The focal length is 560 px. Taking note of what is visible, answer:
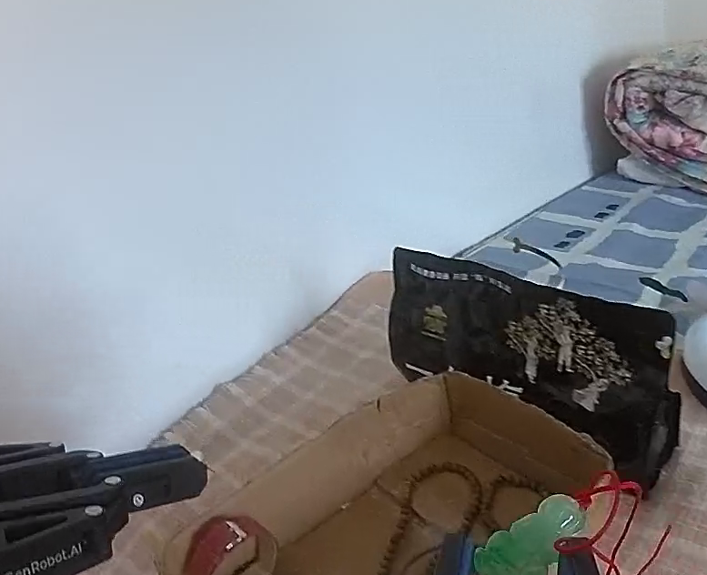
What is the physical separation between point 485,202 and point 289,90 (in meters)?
0.414

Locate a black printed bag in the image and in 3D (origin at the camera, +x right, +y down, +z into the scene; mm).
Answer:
[540,346], at (128, 39, 371)

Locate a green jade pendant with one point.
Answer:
(526,550)

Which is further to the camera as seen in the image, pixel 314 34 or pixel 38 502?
pixel 314 34

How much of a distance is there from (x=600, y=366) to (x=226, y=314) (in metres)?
0.392

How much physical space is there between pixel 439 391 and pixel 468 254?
1.430 feet

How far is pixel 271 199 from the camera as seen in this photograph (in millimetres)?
607

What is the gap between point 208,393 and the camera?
591mm

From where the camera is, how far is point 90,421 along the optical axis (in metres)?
0.494

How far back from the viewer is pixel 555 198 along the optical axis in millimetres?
1043

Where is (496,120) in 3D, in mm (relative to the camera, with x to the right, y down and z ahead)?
(212, -273, 854)

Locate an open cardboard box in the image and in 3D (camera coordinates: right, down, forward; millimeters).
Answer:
(412, 409), at (45, 94, 425)

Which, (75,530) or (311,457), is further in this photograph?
(311,457)

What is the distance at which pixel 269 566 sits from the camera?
33.8 centimetres

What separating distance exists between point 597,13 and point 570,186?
1.285ft

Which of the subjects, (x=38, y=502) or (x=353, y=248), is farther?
(x=353, y=248)

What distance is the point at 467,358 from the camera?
16.65 inches

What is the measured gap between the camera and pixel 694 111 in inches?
35.16

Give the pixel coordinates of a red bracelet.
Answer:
[226, 546]

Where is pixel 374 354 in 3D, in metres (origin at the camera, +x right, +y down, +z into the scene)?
(0.022, 0.070, 0.587)

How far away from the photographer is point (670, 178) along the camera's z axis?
982 mm
